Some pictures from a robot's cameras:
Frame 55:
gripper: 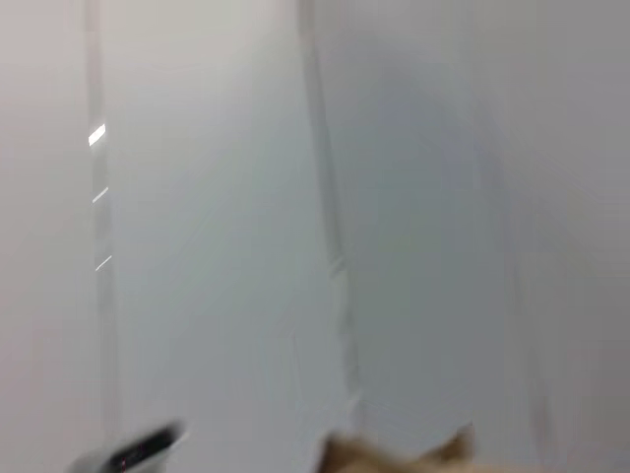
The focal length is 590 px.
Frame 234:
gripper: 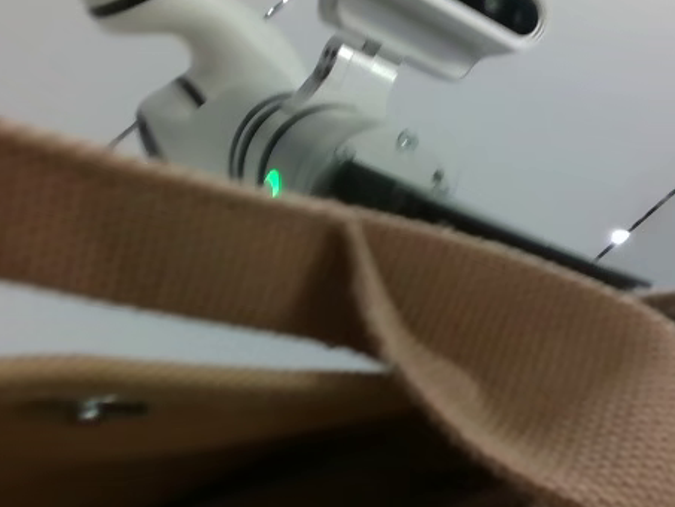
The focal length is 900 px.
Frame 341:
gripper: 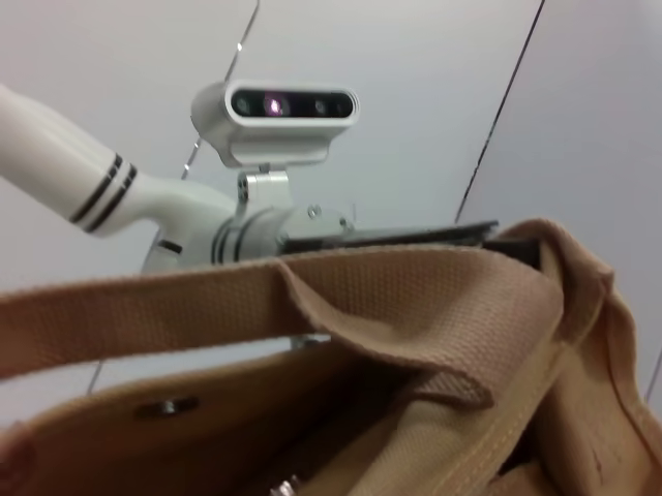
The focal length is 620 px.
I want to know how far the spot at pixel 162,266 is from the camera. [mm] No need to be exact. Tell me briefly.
Its depth is about 448 mm.
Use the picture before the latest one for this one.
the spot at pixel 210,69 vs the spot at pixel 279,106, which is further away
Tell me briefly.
The farther one is the spot at pixel 210,69.
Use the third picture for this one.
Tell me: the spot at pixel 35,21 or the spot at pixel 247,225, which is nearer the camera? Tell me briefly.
The spot at pixel 247,225 is closer to the camera.
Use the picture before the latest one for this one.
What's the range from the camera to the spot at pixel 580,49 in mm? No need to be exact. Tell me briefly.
About 868 mm from the camera.
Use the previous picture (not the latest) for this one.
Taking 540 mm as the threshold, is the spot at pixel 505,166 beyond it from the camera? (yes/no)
yes
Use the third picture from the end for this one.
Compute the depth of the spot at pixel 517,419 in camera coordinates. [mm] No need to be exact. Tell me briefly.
It's 631 mm away.
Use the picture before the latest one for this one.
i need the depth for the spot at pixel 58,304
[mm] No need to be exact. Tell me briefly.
The camera is 819 mm from the spot at pixel 58,304.
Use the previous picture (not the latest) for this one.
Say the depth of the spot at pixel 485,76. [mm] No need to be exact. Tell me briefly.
The depth is 859 mm.
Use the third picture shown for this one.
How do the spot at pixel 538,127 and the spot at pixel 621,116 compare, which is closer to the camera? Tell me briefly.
The spot at pixel 621,116 is in front.
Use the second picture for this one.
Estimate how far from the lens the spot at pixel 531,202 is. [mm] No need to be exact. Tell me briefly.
Depth: 898 mm.
